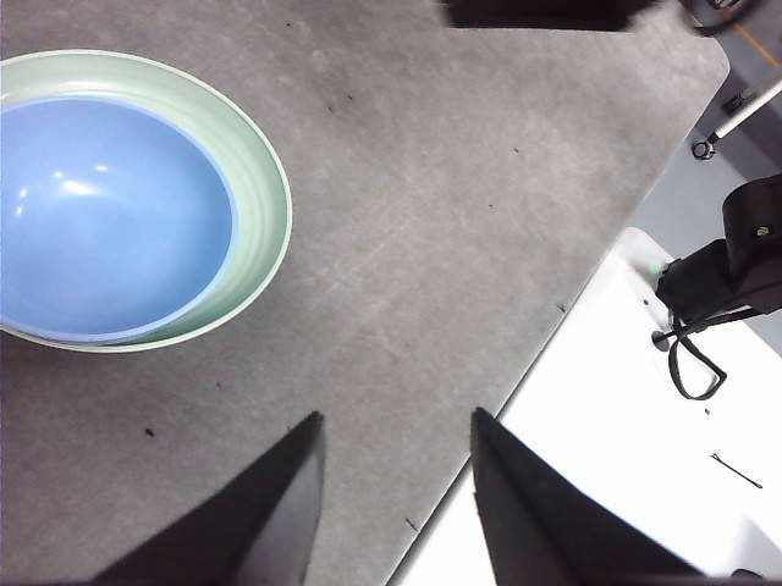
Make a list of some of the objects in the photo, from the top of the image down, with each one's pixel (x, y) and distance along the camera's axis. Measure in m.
light green plate: [254, 173]; 0.339 m
blue bowl: [116, 224]; 0.312 m

